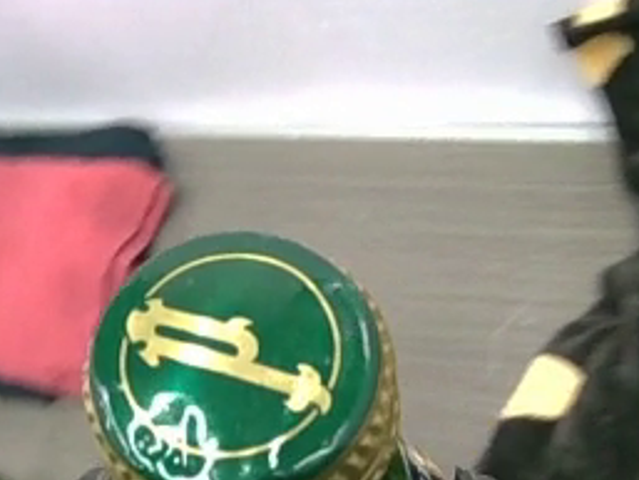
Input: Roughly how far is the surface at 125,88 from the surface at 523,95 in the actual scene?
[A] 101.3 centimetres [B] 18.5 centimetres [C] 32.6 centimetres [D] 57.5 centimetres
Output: [C] 32.6 centimetres
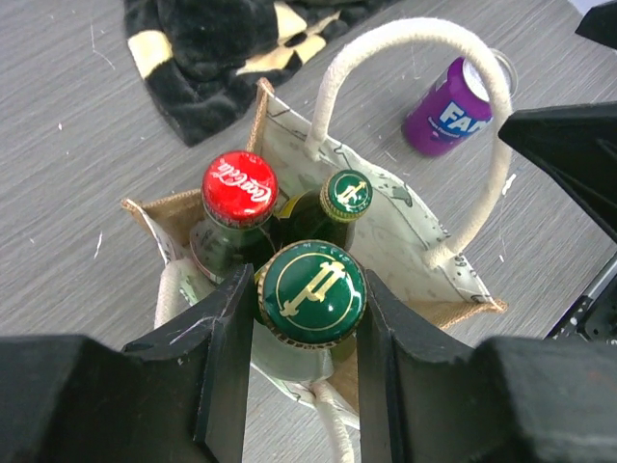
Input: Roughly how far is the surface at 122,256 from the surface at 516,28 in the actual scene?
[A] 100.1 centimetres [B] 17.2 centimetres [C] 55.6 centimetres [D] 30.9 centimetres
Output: [C] 55.6 centimetres
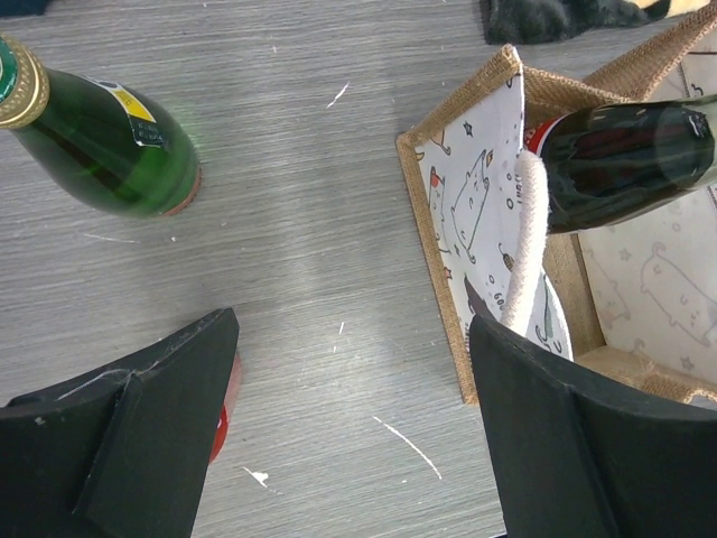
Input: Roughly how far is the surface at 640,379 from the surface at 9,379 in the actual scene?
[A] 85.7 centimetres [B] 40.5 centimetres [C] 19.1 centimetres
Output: [B] 40.5 centimetres
